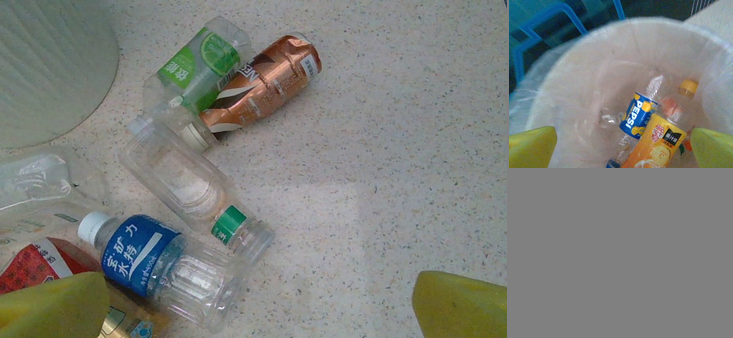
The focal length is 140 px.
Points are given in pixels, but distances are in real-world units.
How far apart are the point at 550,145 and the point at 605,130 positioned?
213 millimetres

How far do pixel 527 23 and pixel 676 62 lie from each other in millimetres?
317

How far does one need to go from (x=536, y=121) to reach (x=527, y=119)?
1.2 centimetres

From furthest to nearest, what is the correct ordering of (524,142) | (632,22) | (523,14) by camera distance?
(523,14) → (632,22) → (524,142)

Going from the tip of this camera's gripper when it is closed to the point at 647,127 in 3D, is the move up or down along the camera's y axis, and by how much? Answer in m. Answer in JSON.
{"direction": "down", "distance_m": 0.040}

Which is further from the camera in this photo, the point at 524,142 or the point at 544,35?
the point at 544,35

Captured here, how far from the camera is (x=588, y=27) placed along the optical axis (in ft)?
1.207

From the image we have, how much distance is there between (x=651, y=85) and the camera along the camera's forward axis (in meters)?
0.254

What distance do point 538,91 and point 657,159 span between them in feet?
0.650

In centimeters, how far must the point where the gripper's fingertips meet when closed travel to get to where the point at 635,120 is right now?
16.5

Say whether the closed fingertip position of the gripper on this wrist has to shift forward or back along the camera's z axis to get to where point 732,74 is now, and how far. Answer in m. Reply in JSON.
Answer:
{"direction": "forward", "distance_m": 0.041}

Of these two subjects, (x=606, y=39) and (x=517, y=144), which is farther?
(x=606, y=39)

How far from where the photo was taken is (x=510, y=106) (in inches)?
6.80

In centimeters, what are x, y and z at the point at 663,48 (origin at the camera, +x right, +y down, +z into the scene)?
(6.4, -5.2, 20.3)

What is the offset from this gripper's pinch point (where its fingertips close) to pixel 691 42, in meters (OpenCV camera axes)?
(0.083, -0.084, 0.070)

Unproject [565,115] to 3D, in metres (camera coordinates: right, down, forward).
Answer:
(-0.093, 0.054, 0.228)

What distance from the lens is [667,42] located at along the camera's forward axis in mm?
190

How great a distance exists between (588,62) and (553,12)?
0.169 meters

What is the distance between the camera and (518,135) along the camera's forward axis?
76 mm

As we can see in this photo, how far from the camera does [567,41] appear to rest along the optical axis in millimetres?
371

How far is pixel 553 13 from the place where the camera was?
0.303 m

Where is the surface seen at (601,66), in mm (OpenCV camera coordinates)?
(-37, -32, 257)

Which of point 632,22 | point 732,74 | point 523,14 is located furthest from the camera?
point 523,14

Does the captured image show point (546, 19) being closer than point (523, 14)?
No

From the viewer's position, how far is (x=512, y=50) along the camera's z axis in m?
0.322

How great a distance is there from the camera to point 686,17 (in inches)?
20.64

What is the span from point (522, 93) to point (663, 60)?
0.703ft
